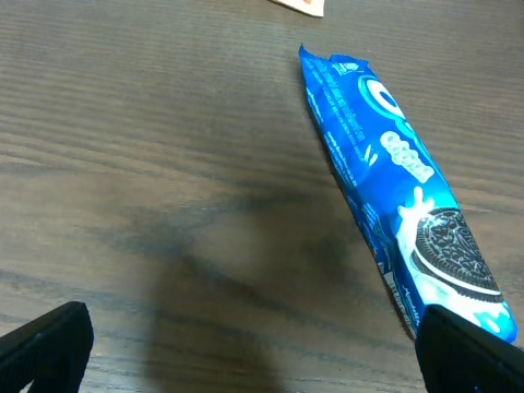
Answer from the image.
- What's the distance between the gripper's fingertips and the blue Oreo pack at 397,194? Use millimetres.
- Looks like 109 mm.
